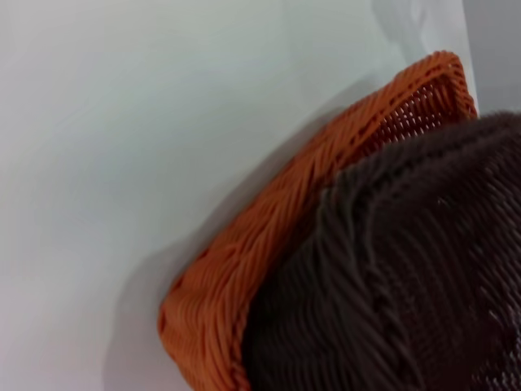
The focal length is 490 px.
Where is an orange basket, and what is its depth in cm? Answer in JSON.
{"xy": [260, 253], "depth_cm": 21.6}
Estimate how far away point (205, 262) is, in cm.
25.5
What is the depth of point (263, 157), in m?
0.338
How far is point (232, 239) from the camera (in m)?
0.253
